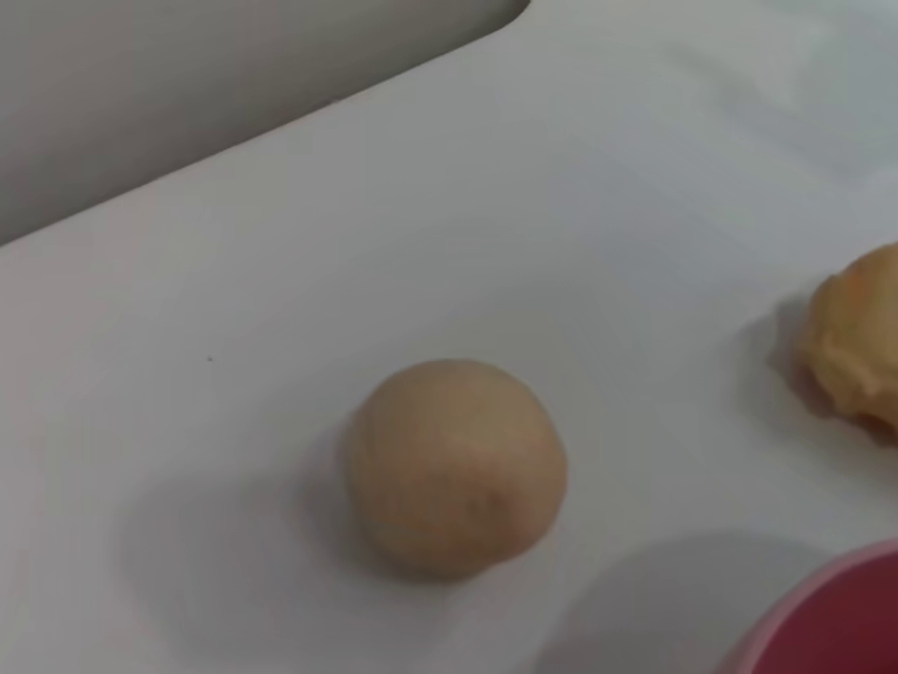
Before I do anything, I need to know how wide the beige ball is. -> 5.8 centimetres
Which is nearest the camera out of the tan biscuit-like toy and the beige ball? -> The beige ball
